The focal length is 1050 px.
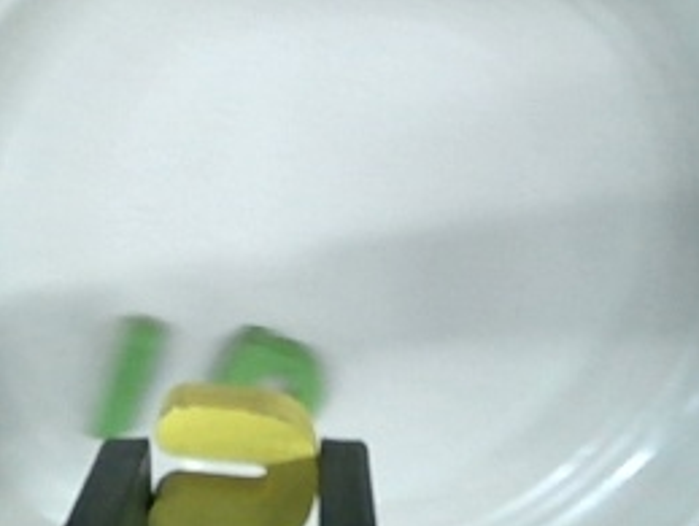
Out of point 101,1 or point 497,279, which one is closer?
point 101,1

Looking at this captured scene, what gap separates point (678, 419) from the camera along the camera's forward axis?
0.835ft

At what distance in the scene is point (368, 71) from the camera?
0.221 m

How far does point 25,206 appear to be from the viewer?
0.732 ft

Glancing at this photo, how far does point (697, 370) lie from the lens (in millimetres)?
250

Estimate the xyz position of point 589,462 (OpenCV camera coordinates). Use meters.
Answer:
(0.058, 0.048, 0.264)

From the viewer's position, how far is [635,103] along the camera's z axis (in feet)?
0.743

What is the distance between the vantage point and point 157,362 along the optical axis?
0.245 meters

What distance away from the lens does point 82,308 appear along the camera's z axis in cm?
23.7

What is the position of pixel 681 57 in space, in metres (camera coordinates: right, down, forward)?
(0.069, -0.043, 0.215)

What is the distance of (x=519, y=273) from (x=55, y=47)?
0.381ft

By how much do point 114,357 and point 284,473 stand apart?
9.8 centimetres

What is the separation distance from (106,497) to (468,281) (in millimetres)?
121

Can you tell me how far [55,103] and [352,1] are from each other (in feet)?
0.216

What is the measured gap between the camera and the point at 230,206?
0.231 metres

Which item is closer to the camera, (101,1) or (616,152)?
(101,1)

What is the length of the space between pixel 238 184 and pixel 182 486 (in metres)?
0.088

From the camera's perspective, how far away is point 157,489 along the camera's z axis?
0.157 metres

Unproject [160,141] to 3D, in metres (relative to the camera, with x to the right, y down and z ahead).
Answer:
(-0.041, -0.026, 0.223)

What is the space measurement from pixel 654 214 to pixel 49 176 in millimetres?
135
